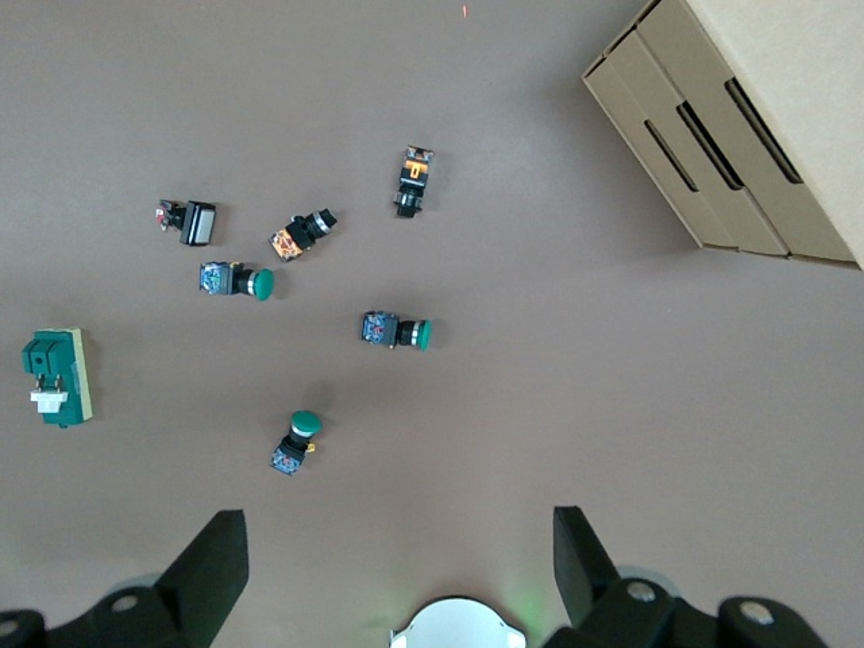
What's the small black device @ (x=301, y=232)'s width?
~0.037 meters.
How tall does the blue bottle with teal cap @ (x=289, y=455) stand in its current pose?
~0.031 meters.
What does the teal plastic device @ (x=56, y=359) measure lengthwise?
~0.123 meters.
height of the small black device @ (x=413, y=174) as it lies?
~0.036 meters.
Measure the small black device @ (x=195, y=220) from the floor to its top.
~0.032 meters.
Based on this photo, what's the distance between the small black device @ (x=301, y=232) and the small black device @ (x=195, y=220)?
~0.122 meters.
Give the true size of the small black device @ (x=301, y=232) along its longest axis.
~0.076 meters.
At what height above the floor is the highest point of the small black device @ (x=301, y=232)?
~0.027 meters.
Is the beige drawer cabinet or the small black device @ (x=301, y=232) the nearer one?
The beige drawer cabinet.
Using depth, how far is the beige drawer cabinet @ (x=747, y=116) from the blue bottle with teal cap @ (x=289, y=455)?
~0.581 meters.
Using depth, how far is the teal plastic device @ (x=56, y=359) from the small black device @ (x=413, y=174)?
~0.480 meters.
